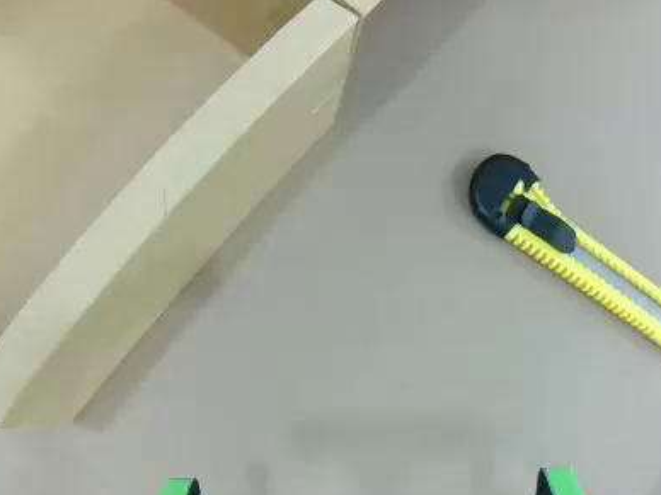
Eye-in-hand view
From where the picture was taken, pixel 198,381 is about 251 mm away.
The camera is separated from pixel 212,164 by 185 mm.
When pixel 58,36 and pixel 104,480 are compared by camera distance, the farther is pixel 58,36.
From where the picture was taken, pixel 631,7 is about 329 mm away.
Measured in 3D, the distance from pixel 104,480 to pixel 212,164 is 146 mm.
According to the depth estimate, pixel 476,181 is 278 mm from the camera.
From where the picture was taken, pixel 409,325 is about 266 mm away.
